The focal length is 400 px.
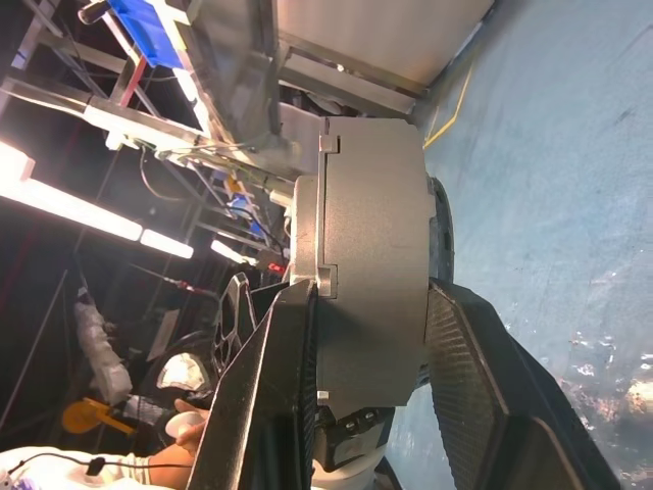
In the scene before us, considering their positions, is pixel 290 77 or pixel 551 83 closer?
pixel 551 83

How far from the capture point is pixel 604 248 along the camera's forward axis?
0.27 m

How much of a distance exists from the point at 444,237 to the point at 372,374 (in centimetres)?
4.2

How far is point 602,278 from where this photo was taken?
259 millimetres

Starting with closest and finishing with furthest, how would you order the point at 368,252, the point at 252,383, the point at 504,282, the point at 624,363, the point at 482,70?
the point at 252,383
the point at 368,252
the point at 624,363
the point at 504,282
the point at 482,70

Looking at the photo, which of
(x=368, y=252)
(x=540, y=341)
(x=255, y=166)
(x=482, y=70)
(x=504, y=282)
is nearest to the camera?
(x=368, y=252)

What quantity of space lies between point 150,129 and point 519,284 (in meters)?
0.74

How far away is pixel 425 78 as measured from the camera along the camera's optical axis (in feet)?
3.31

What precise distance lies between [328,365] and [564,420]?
5.2 cm

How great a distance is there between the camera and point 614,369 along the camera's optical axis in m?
0.23

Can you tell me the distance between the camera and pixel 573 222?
1.003ft

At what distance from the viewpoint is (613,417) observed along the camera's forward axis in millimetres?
217

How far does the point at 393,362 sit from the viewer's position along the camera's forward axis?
97 mm

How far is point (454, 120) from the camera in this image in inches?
29.13

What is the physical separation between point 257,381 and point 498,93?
0.61m

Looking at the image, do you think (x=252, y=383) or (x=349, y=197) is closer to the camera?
(x=252, y=383)

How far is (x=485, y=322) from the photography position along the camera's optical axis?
0.07 m

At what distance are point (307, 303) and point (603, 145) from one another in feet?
1.06

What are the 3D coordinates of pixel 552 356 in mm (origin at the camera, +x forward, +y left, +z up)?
(280, -162, -77)

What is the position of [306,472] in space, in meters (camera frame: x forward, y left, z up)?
(0.065, 0.002, -0.037)

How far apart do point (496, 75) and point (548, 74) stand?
0.18m

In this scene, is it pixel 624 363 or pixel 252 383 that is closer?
pixel 252 383

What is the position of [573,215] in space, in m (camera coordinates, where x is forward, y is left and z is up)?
(0.308, -0.195, 0.025)
